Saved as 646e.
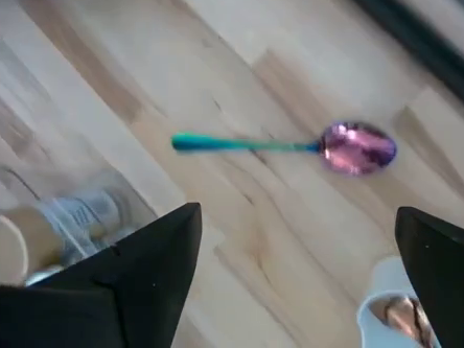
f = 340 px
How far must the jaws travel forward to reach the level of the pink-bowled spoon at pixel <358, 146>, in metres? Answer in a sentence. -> That'd be 0.157 meters.
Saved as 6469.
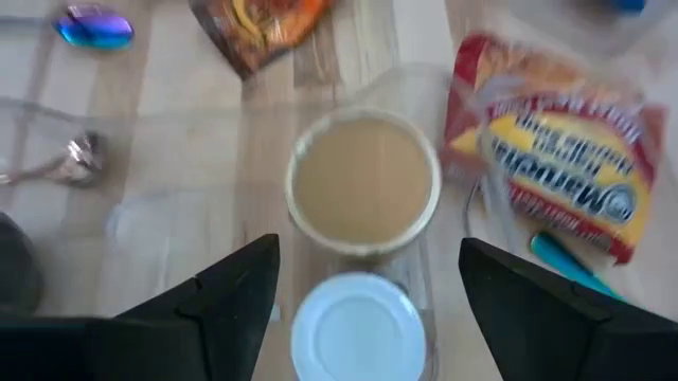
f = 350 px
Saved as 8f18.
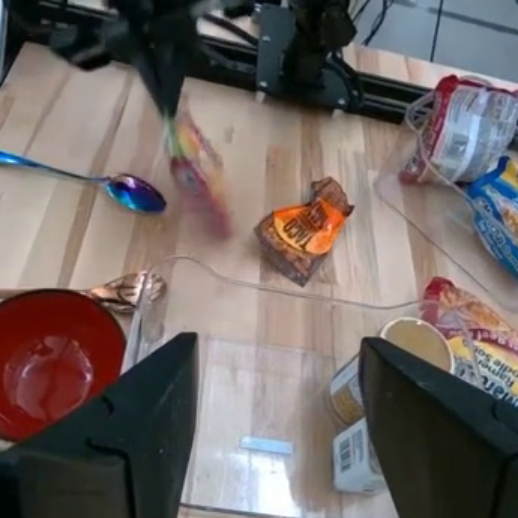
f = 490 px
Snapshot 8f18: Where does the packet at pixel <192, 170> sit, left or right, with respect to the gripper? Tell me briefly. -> Should be left.
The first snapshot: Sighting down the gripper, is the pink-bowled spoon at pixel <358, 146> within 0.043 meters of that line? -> no
